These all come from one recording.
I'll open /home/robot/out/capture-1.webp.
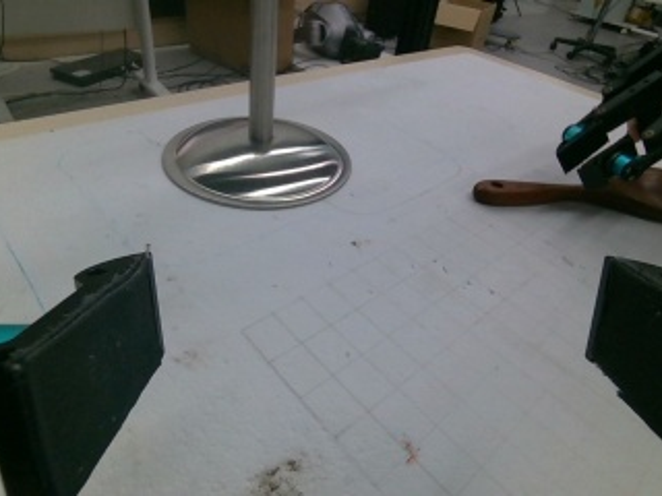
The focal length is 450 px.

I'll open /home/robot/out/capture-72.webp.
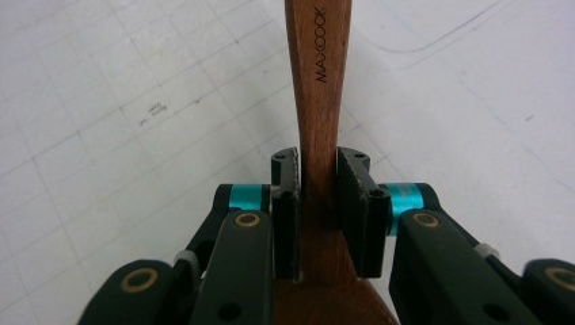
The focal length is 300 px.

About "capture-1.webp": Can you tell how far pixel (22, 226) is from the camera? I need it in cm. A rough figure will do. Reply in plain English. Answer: 27 cm.
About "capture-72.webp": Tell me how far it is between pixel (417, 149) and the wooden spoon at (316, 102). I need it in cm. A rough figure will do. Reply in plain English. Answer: Roughly 8 cm in a straight line.
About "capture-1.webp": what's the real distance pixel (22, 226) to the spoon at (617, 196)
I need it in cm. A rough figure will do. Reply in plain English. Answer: It comes to 43 cm.
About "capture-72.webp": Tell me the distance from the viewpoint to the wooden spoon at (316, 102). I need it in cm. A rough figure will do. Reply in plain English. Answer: It's 9 cm away.
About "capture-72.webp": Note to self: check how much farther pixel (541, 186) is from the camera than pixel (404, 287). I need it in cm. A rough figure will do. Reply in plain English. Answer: Pixel (541, 186) is 7 cm farther back.
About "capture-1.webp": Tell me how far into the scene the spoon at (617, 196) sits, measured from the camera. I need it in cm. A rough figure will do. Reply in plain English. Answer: 36 cm.
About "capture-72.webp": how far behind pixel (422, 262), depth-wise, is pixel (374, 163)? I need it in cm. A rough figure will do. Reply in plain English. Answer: Depth difference is 8 cm.
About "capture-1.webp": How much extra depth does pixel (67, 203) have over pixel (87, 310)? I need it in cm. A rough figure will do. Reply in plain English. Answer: Depth difference is 22 cm.
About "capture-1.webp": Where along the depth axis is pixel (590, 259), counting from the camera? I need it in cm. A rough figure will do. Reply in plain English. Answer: It's about 31 cm away.
